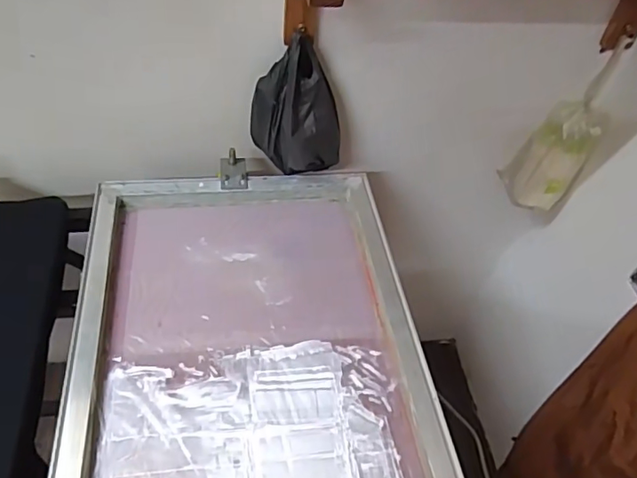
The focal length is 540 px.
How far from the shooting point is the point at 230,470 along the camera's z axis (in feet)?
2.043

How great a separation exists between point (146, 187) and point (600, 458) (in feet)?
3.129

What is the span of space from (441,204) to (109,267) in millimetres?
857

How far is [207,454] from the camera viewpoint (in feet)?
2.070

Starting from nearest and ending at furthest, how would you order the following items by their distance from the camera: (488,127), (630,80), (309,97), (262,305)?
(262,305) → (309,97) → (630,80) → (488,127)

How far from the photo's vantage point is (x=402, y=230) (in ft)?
4.825

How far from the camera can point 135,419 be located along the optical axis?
0.647 metres

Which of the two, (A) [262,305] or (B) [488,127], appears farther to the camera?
(B) [488,127]

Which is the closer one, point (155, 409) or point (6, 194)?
point (155, 409)

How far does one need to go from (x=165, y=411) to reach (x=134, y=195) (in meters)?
0.386

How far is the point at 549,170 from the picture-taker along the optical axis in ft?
3.594

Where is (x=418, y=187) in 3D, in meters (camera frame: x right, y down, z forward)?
(0.250, -0.131, 1.376)

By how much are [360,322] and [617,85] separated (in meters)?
0.638

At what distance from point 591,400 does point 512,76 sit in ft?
2.131

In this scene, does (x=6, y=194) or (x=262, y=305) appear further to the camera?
(x=6, y=194)

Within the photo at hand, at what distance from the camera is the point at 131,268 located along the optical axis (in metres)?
0.805

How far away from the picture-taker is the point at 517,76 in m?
1.105

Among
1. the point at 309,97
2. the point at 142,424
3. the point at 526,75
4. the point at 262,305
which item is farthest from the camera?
the point at 526,75

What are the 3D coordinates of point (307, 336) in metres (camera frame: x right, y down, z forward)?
(-0.016, 0.138, 0.762)

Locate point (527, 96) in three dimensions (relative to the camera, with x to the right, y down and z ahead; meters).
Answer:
(0.419, -0.287, 1.111)

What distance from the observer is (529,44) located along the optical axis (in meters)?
1.060

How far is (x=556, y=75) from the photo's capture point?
1.050 metres

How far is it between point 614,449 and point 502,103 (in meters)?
0.692
